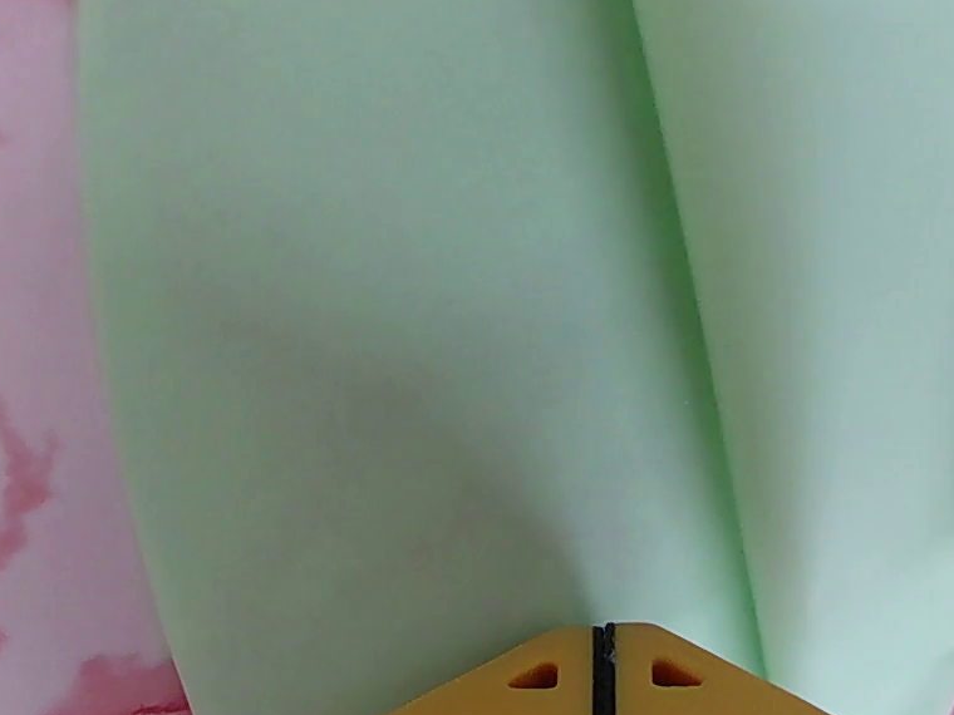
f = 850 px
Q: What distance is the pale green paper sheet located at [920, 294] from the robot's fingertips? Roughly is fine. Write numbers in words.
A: Two inches.
